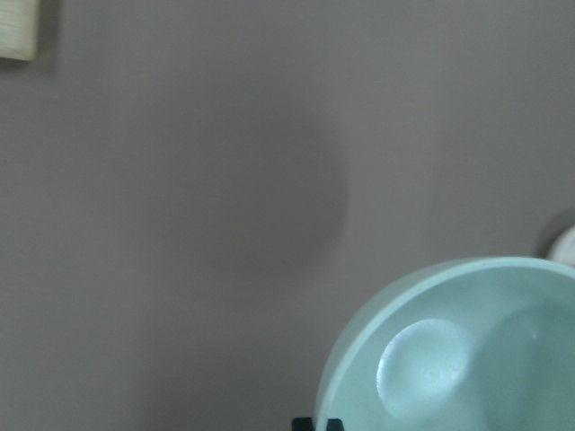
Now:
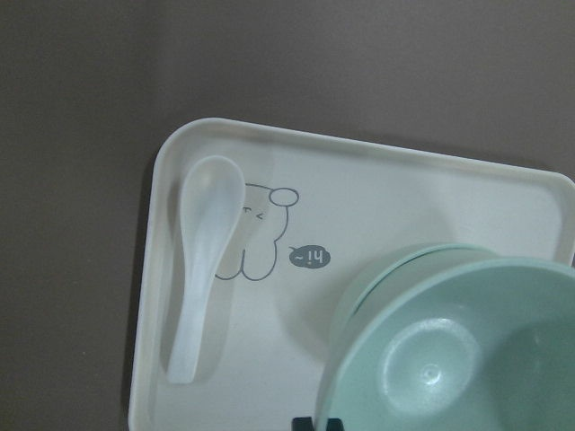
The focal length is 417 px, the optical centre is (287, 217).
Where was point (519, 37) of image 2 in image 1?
out of view
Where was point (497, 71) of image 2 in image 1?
out of view
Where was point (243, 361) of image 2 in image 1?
out of view
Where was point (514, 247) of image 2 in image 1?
out of view
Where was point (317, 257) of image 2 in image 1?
out of view
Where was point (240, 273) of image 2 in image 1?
out of view
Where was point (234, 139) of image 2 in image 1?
out of view
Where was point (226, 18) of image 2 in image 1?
out of view
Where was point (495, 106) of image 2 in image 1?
out of view
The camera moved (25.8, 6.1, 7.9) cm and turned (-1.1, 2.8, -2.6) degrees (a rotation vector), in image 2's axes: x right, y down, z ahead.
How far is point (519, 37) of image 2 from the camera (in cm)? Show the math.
Same point in image 1: out of view, so can't triangulate
Depth ≈ 28.7 cm
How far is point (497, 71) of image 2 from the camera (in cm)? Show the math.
Same point in image 1: out of view, so can't triangulate
Depth ≈ 28.8 cm
